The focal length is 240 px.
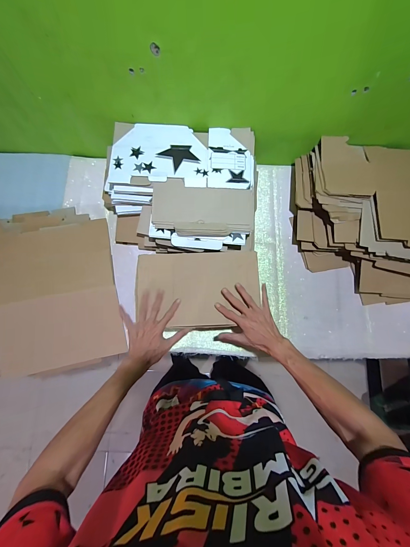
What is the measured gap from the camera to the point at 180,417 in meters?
0.427

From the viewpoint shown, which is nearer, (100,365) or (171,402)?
(171,402)

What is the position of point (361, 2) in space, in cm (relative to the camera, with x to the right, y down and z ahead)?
(27.2, -46.9, 42.3)

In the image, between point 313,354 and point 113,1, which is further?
point 313,354

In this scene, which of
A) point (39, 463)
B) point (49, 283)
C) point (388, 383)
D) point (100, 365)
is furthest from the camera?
point (100, 365)

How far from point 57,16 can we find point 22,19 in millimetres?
73

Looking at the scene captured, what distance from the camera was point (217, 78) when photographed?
1.844ft

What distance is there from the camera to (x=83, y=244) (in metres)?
0.803

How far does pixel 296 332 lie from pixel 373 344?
0.746ft

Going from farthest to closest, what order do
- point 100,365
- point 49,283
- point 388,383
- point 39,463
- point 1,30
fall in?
point 100,365 → point 388,383 → point 49,283 → point 1,30 → point 39,463

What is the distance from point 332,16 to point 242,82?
191mm

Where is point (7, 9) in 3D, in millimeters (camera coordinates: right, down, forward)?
(-366, -488, 452)

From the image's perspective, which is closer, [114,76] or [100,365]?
[114,76]

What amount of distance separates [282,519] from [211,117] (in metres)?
0.787

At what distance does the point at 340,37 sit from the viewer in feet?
1.554

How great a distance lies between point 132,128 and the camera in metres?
0.686

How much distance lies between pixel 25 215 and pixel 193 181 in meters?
0.526

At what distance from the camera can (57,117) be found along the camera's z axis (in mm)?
695

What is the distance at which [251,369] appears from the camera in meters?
1.427

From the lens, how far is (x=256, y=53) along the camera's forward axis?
50.6cm

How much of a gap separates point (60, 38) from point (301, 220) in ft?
2.302

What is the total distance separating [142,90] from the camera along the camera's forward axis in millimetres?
595

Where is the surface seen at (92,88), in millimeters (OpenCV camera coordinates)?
(-276, -455, 599)
